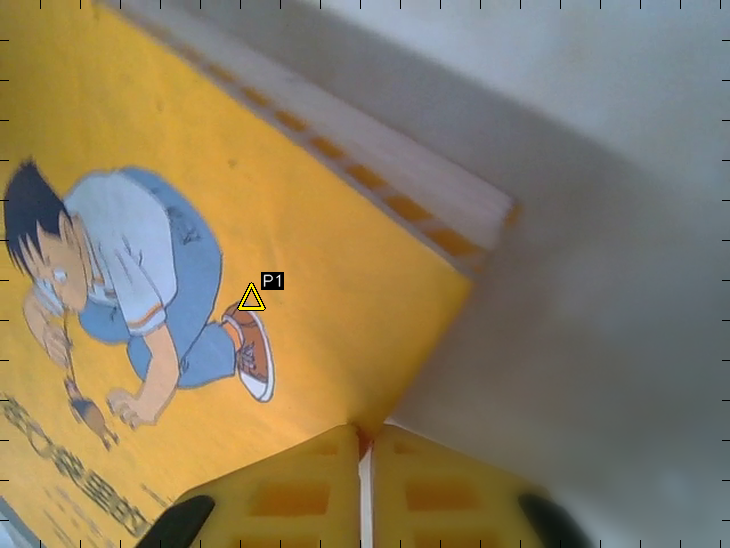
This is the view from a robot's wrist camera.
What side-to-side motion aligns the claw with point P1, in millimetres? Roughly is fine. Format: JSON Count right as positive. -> {"right_mm": -23}
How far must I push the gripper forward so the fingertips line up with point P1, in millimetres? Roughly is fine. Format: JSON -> {"result_mm": 11}
